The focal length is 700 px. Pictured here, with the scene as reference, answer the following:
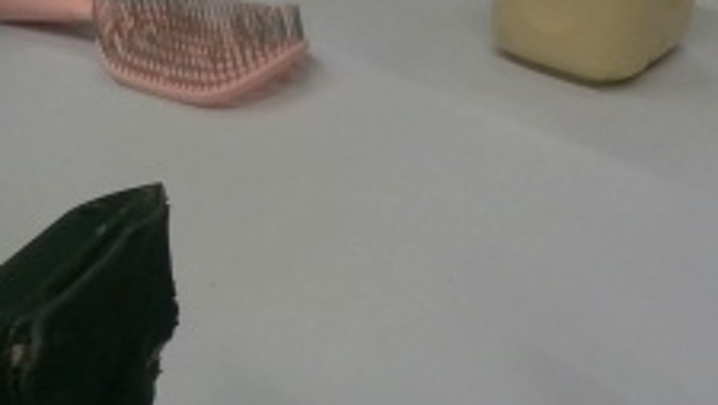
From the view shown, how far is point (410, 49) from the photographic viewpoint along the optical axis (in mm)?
371

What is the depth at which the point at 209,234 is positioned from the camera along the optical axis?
0.258m

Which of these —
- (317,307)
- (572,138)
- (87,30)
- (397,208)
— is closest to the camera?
(317,307)

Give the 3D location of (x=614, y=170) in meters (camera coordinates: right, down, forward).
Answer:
(0.101, -0.013, 0.271)

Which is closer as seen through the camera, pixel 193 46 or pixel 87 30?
pixel 193 46

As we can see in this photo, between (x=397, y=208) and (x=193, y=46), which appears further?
(x=193, y=46)

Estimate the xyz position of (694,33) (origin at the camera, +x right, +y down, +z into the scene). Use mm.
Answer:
(182, -92, 366)

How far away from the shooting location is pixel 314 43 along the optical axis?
0.386m

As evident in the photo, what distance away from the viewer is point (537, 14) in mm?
320

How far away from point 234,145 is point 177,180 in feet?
0.105

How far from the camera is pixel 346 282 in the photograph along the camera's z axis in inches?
9.13

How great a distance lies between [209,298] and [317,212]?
0.179ft

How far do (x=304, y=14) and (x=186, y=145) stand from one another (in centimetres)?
14.7

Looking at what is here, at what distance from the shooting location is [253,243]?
251 mm

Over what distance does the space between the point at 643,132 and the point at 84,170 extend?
0.238 meters

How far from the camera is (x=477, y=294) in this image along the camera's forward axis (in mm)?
223

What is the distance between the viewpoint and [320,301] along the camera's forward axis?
226 mm

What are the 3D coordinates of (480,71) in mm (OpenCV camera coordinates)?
(61, -66, 346)

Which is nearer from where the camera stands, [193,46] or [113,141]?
[113,141]

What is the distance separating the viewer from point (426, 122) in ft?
1.017

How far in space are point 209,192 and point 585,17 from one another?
18.0cm

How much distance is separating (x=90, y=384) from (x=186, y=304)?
0.157 m

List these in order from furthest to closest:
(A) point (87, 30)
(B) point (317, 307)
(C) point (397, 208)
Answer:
1. (A) point (87, 30)
2. (C) point (397, 208)
3. (B) point (317, 307)
